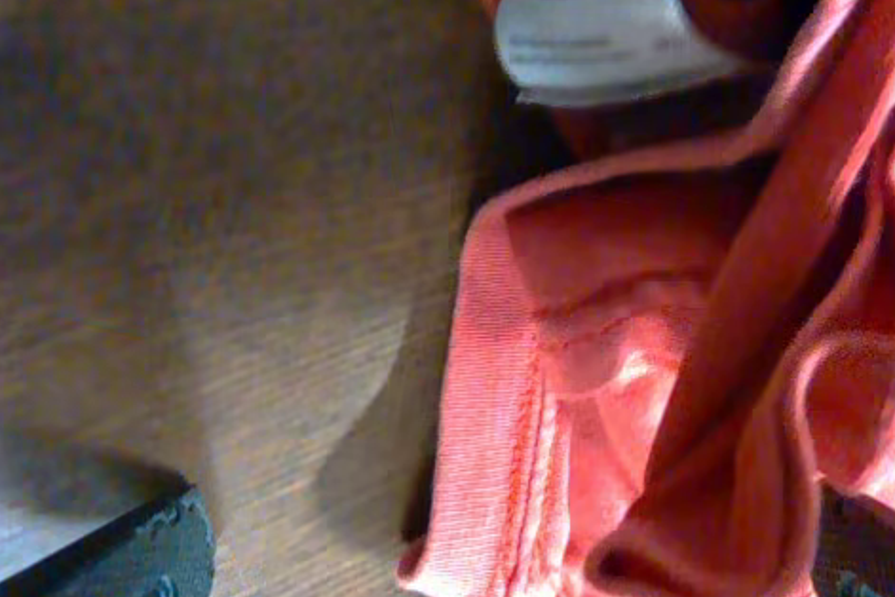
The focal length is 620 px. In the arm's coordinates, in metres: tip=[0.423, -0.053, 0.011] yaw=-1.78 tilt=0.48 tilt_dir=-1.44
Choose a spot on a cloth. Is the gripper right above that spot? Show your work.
Cloth: at (785, 303)
Where the gripper would land: (463, 459)
Error right in the picture ~ 0.025 m
Error up in the picture ~ 0.038 m
Picture right, in the arm's axes = (cos(yaw), sin(yaw)) = (cos(-1.78), sin(-1.78)) = (-0.208, -0.978)
Picture up, in the arm's axes = (-sin(yaw), cos(yaw)) = (0.978, -0.208)
Move = error right * picture right + error up * picture up = 0.025 * (-0.208, -0.978) + 0.038 * (0.978, -0.208) = (0.032, -0.032) m
Goal = tip + move = (0.423, -0.053) + (0.032, -0.032) = (0.455, -0.085) m
Distance to move = sqrt(0.032**2 + (-0.032)**2) = 0.045 m
Lined up (within 0.02 m)? 0.045 >= 0.02, so no
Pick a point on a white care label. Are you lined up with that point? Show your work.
White care label: at (599, 46)
Where the gripper would land: (463, 459)
Error right in the picture ~ 0.007 m
Error up in the picture ~ 0.067 m
Picture right, in the arm's axes = (cos(yaw), sin(yaw)) = (cos(-1.78), sin(-1.78)) = (-0.208, -0.978)
Picture up, in the arm's axes = (-sin(yaw), cos(yaw)) = (0.978, -0.208)
Move = error right * picture right + error up * picture up = 0.007 * (-0.208, -0.978) + 0.067 * (0.978, -0.208) = (0.064, -0.021) m
Goal = tip + move = (0.423, -0.053) + (0.064, -0.021) = (0.487, -0.074) m
Distance to move = sqrt(0.064**2 + (-0.021)**2) = 0.067 m
Lined up (within 0.02 m)? 0.067 >= 0.02, so no
